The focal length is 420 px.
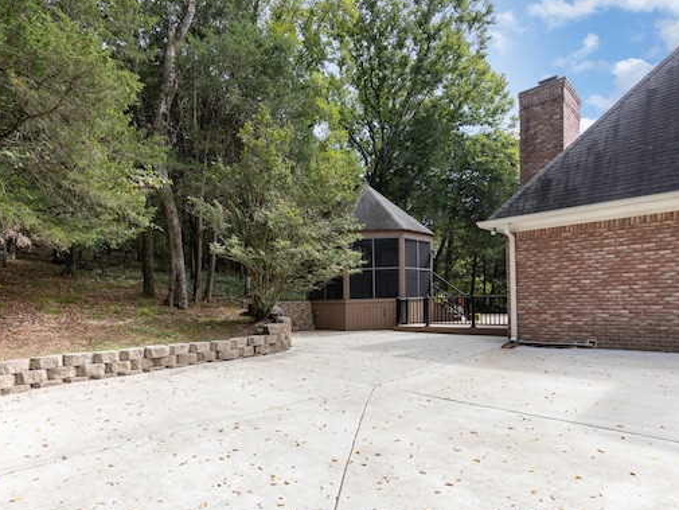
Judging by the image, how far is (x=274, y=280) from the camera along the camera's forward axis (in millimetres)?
8861

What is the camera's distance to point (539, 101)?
1071cm

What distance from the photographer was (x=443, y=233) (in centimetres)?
2040

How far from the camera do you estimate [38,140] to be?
662 centimetres

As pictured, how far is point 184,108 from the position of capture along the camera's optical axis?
11573 millimetres

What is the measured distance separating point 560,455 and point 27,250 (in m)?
16.6

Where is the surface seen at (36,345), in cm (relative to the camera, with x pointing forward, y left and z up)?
(596, 455, -135)

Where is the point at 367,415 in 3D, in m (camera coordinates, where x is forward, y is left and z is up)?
(3.91, -0.25, -1.48)

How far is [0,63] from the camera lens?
6.00 meters

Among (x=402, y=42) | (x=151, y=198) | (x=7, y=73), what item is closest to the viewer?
(x=7, y=73)

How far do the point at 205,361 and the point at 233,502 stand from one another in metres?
4.73

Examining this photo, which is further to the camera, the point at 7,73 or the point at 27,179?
the point at 27,179

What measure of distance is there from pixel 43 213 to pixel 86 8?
377 cm

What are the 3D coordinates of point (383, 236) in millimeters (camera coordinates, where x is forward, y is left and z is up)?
(12160, -1242, 540)

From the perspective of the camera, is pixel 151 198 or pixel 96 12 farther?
pixel 151 198

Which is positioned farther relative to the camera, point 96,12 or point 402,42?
point 402,42

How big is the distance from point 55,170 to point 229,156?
5.31m

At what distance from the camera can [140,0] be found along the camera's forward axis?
10.7 m

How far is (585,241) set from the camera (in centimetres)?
786

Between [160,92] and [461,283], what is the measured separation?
21046 millimetres

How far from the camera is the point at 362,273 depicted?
12066mm

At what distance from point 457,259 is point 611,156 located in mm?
15942

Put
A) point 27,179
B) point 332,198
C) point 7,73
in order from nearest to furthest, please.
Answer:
point 7,73
point 27,179
point 332,198
